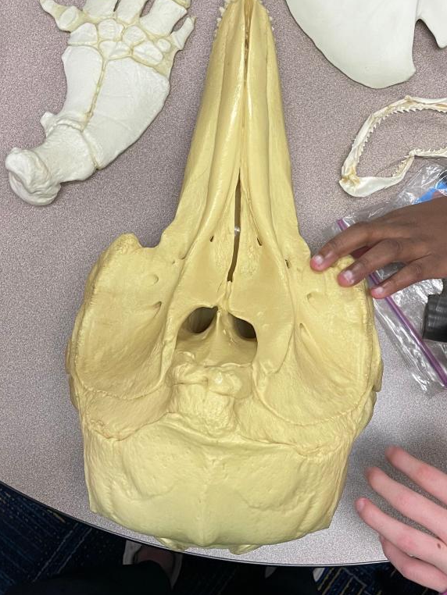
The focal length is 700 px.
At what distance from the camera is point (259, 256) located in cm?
79

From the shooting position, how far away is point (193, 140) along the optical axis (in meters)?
0.83

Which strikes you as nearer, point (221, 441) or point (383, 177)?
point (221, 441)

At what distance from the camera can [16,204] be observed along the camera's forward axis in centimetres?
88

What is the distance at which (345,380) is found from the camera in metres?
0.76

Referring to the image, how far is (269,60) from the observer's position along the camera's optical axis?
836mm

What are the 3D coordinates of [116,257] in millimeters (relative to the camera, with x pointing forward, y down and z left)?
(798, -46, 120)

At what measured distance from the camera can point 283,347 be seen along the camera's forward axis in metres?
0.72

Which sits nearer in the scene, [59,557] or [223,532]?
[223,532]

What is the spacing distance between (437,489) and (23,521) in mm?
925

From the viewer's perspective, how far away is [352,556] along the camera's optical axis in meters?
0.80

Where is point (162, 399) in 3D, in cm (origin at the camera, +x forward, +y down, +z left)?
(70, 10, 6)

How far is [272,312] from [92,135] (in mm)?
327

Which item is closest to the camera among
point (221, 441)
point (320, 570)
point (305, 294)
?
point (221, 441)

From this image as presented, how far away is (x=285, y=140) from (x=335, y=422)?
34 cm

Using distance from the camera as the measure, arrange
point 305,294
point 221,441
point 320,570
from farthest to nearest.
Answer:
point 320,570 > point 305,294 > point 221,441

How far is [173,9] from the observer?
0.90 metres

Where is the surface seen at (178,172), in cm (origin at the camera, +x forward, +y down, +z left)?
(89, -16, 6)

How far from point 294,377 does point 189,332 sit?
0.14 metres

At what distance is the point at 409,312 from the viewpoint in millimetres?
870

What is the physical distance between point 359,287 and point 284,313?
0.37ft

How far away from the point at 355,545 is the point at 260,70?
56 centimetres
